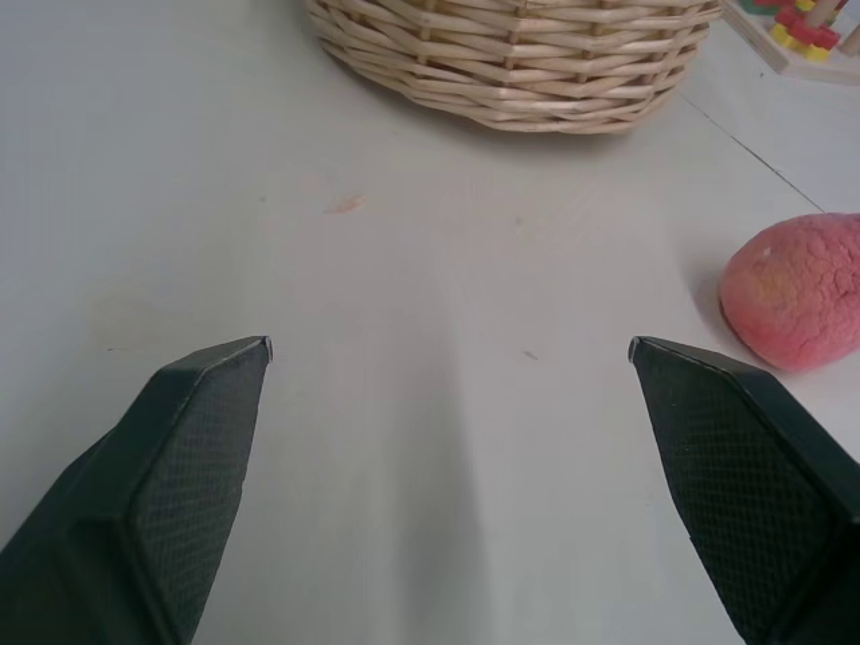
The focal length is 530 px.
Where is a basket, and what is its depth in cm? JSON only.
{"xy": [518, 61], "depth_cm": 20.5}
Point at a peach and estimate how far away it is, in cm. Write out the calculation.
Position in the image: (796, 288)
Edges: (789, 219), (789, 372)
Span in pixels = 372 − 219 = 153 px
Physical span ≈ 5.9 cm
Depth = focal length × physical span ÷ span in pixels = 530 × 5.9 ÷ 153 = 20.4 cm
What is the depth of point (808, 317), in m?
0.187
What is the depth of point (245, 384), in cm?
8.9
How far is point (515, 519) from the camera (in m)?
0.151
